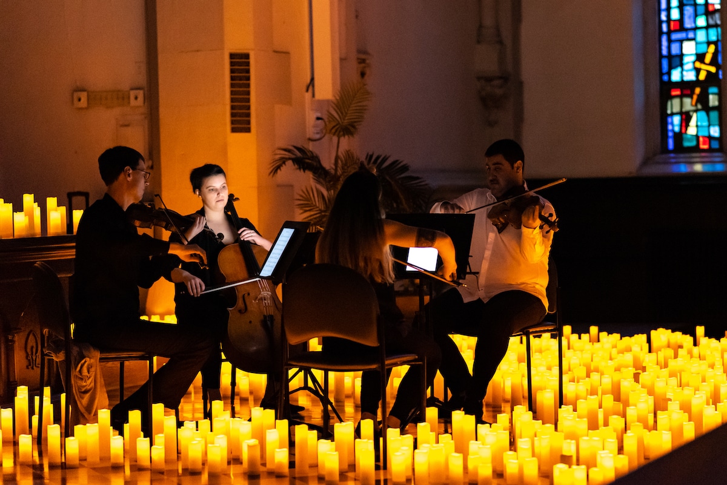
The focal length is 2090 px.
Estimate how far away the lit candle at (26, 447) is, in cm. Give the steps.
Edge pixels: (25, 434), (25, 464)
Physical size ≈ 12.6 cm
Size in the image = 464 - 434 = 30 px
Distance from the camera = focal length * physical size / size in the image = 2090 * 12.6 / 30 = 877.8 cm
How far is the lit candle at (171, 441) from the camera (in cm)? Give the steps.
Edge pixels: (170, 415), (171, 460)
Physical size ≈ 19.0 cm
Size in the image = sqrt((171 - 170)^2 + (460 - 415)^2) = 45 px
Distance from the camera = focal length * physical size / size in the image = 2090 * 19.0 / 45 = 882.4 cm
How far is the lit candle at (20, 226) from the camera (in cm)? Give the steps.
Edge pixels: (20, 211), (21, 237)
Physical size ≈ 13.7 cm
Size in the image = sqrt((21 - 20)^2 + (237 - 211)^2) = 26 px
Distance from the camera = focal length * physical size / size in the image = 2090 * 13.7 / 26 = 1101.3 cm
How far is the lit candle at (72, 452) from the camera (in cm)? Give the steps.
Edge pixels: (71, 436), (72, 467)
Physical size ≈ 12.9 cm
Size in the image = sqrt((72 - 71)^2 + (467 - 436)^2) = 31 px
Distance from the camera = focal length * physical size / size in the image = 2090 * 12.9 / 31 = 869.7 cm
